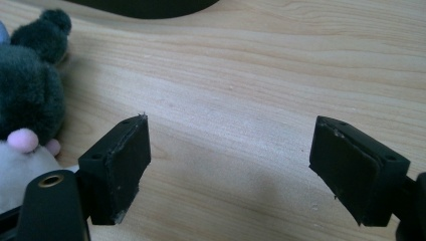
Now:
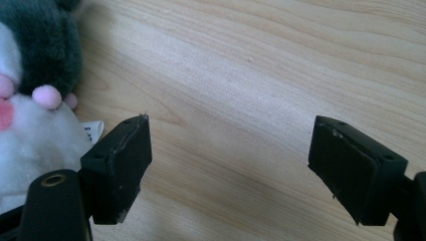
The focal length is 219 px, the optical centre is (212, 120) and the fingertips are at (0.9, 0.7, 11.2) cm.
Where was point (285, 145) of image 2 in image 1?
[279, 166]
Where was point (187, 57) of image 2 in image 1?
[169, 93]
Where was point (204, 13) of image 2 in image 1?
[182, 53]
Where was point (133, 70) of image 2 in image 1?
[117, 112]
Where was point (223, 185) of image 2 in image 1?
[218, 218]
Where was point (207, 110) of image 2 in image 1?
[193, 141]
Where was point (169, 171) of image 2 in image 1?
[158, 210]
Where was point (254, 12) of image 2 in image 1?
[229, 47]
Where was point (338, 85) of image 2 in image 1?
[322, 101]
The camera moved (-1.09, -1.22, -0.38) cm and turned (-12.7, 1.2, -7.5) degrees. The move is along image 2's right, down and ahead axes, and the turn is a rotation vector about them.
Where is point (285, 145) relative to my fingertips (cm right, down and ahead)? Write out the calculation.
In image 1: (279, 166)
Lens distortion: small
With the camera's turn undone = (279, 166) rotated by (12.7, -1.2, 7.5) degrees = (269, 125)
Disparity in y = 125 - 145 = -20 px
Pixels from centre = 125 - 120 = 5 px
Depth = (focal length · move down - pixels from centre · move ahead) / disparity = (219 · (-1.22) - 5 · (-0.38)) / (-20) = (-267.18 - (-1.9)) / (-20) = -265.28 / (-20) = 13.3 cm
Right of the camera = (x - centre x) · depth / focal length = (285 - 212) · 13.3 / 219 = 4.4 cm
Down from the camera = (y - centre y) · depth / focal length = (145 - 120) · 13.3 / 219 = 1.5 cm
Offset = (right, down, depth) - fingertips = (4.4, 1.5, 13.3) - (0.9, 0.7, 11.2) = (3.5, 0.8, 2.1) cm
Is that point where the fingertips would close? no
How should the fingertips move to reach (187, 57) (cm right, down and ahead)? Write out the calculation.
In image 1: (169, 93)
Lens distortion: small
With the camera's turn undone = (169, 93) rotated by (12.7, -1.2, 7.5) degrees = (169, 35)
Disparity in y = 35 - 57 = -22 px
Pixels from centre = 35 - 120 = -85 px
Depth = (focal length · move down - pixels from centre · move ahead) / disparity = (219 · (-1.22) - (-85) · (-0.38)) / (-22) = (-267.18 - 32.3) / (-22) = -299.48 / (-22) = 13.6 cm
Right of the camera = (x - centre x) · depth / focal length = (187 - 212) · 13.6 / 219 = -1.6 cm
Down from the camera = (y - centre y) · depth / focal length = (57 - 120) · 13.6 / 219 = -3.9 cm
Offset = (right, down, depth) - fingertips = (-1.6, -3.9, 13.6) - (0.9, 0.7, 11.2) = (-2.5, -4.6, 2.4) cm
Is that point where the fingertips would close? no
